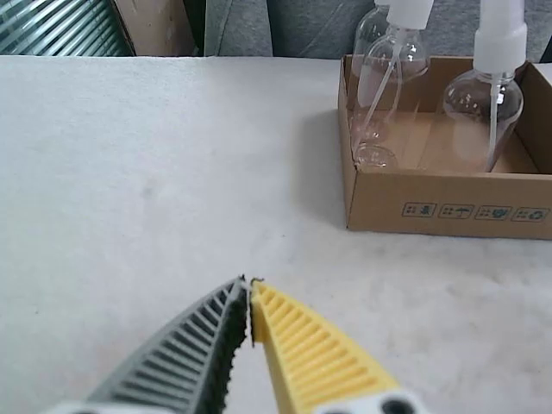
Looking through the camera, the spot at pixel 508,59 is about 0.183m away.
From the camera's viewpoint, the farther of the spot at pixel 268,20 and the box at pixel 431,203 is the spot at pixel 268,20.
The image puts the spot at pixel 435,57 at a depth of 0.323m.
